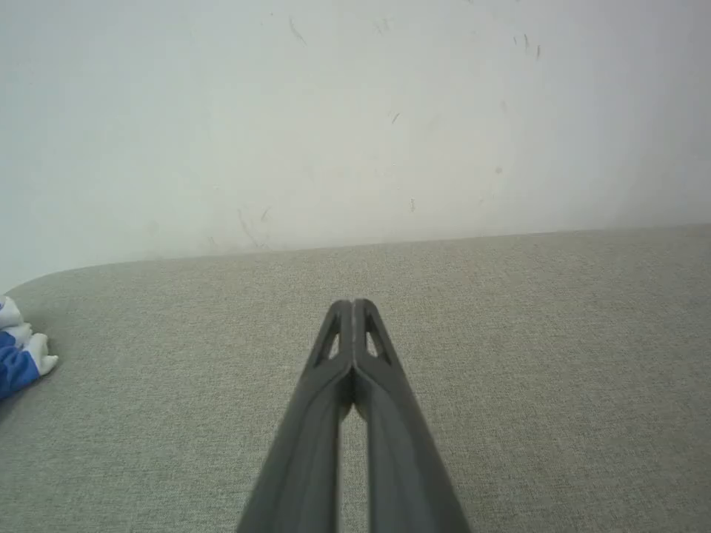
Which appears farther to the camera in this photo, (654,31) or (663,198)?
(663,198)

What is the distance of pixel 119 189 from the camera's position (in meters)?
0.53

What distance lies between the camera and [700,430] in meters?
0.21

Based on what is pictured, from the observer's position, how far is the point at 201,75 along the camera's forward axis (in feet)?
1.45

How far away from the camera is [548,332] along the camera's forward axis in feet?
0.94

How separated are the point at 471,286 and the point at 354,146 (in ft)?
0.88

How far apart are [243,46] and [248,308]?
31.1cm

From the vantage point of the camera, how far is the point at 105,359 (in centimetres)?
31.0

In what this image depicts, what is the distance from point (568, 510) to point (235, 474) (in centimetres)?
18.6

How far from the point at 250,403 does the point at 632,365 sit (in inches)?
10.68

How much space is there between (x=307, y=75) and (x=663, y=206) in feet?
1.95

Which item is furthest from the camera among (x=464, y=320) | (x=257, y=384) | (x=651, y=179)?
(x=651, y=179)

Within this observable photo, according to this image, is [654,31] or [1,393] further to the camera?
[654,31]

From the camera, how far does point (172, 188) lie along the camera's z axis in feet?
1.75

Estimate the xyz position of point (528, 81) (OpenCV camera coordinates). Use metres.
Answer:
(0.222, -0.239, 0.453)

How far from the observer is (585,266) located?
0.36 m

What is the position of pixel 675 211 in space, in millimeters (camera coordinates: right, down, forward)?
(534, -92, 578)

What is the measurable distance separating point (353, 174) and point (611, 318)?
0.36 metres

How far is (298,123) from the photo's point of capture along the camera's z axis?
1.583 ft

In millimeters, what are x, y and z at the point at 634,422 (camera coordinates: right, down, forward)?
(173, 97, 219)

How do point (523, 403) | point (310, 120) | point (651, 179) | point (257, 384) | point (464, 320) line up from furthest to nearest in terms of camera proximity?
point (651, 179)
point (310, 120)
point (464, 320)
point (257, 384)
point (523, 403)

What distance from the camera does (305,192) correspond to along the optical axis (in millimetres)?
545

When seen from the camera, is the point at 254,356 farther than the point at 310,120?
No
